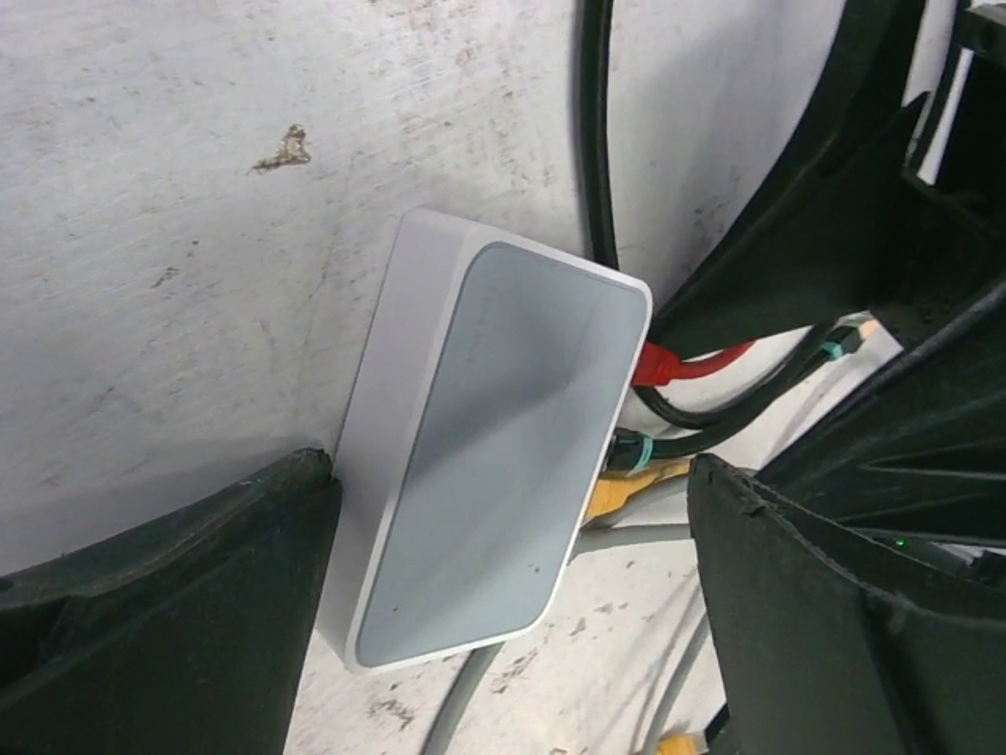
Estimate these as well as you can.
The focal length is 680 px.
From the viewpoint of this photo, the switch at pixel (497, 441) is 0.155 meters away.
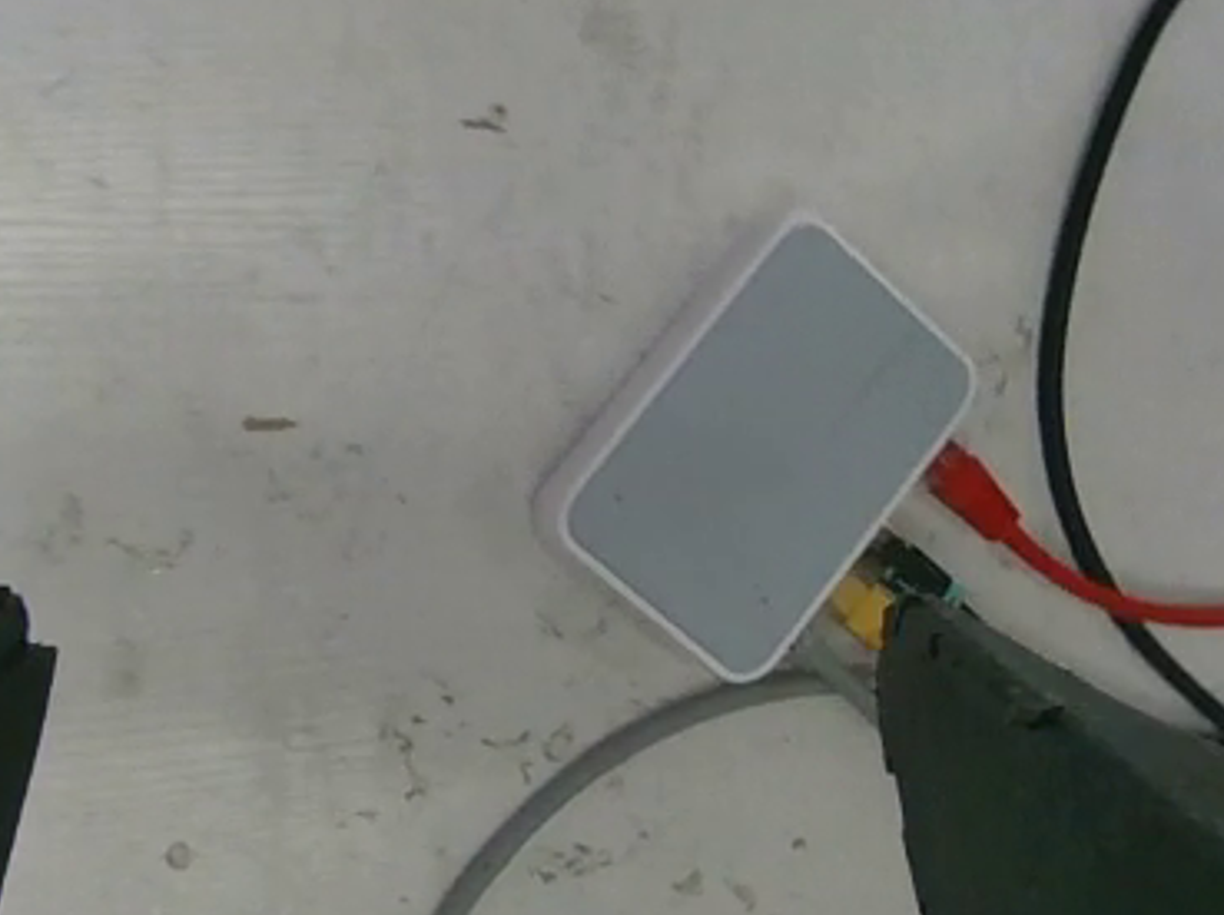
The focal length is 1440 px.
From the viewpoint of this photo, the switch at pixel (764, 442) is 0.354 meters away.
